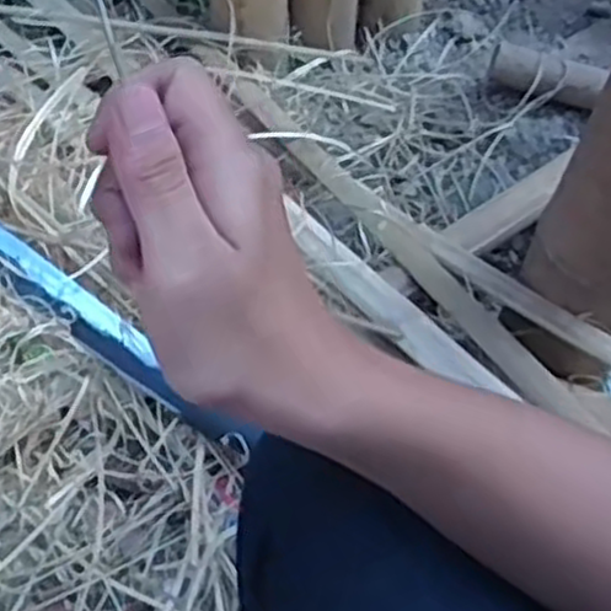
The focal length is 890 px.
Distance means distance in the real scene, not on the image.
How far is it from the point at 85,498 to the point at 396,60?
61.5 cm

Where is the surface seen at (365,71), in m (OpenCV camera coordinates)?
(0.070, -0.276, 1.036)

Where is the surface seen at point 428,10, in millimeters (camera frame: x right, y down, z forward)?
(159, -385, 1144)

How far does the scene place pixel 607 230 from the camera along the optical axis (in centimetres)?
63.8

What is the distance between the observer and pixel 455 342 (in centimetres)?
71.2

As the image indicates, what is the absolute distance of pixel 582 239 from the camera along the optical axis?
2.157ft

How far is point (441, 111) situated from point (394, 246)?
272 millimetres

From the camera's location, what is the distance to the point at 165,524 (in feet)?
2.454

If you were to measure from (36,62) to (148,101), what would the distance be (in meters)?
0.752

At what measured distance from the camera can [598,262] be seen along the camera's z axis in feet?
2.181

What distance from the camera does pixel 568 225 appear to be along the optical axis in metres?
0.659

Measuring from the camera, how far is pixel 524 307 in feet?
2.360

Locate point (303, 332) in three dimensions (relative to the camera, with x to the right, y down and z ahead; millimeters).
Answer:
(-1, 8, 296)

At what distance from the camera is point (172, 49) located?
0.929 m

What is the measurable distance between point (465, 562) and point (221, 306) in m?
0.156

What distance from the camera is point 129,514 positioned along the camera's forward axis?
723 mm
